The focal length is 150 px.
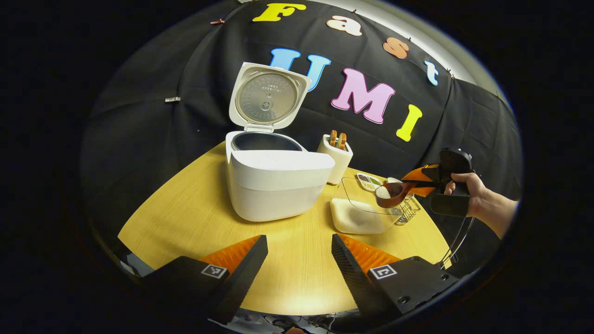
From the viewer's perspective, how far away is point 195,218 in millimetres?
274

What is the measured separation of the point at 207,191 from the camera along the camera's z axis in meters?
0.367

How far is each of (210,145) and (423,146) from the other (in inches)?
58.99

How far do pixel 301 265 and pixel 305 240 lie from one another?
7.7cm

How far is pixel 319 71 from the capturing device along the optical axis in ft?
2.006

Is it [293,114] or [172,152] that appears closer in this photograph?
[293,114]

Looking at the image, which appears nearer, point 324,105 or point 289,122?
point 289,122

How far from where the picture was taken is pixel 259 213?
29.7 centimetres

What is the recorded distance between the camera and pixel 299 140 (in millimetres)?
812

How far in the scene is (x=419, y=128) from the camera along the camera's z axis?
75.4 centimetres

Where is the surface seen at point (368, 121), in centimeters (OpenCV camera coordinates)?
(41.7, -33.1, 76.3)

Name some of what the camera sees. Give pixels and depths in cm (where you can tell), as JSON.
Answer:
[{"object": "clear rice container", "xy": [357, 215]}, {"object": "white rice cooker", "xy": [274, 185], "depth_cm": 25.9}, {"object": "wooden spoon", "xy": [390, 194]}, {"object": "white toaster", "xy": [335, 157]}]

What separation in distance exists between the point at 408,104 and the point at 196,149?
1.396 meters

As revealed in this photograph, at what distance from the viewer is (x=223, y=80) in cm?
57.9

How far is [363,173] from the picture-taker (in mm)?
759

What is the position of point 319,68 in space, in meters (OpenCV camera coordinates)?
(0.113, -0.609, 0.603)

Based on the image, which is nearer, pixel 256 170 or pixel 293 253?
pixel 256 170

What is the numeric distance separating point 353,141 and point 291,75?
0.592 m
